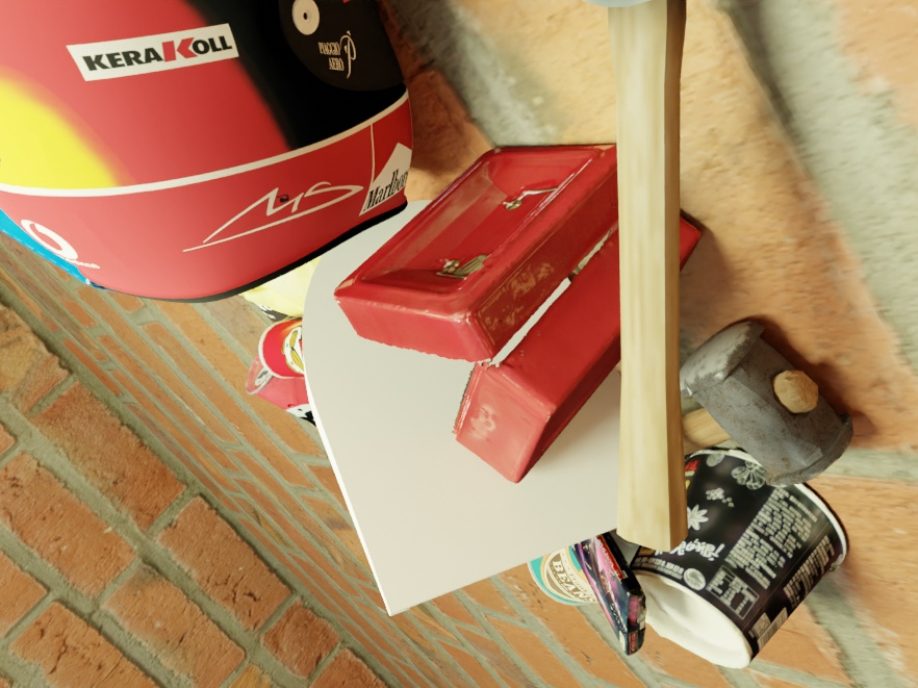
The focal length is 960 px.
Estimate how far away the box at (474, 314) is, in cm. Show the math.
Edge pixels: (395, 347), (613, 145)
Physical size ≈ 17.3 cm
Size in pixels = √((613 − 395)² + (347 − 145)²) = 297 px
Depth = focal length × physical size / size in pixels = 960 × 17.3 / 297 = 55.9 cm
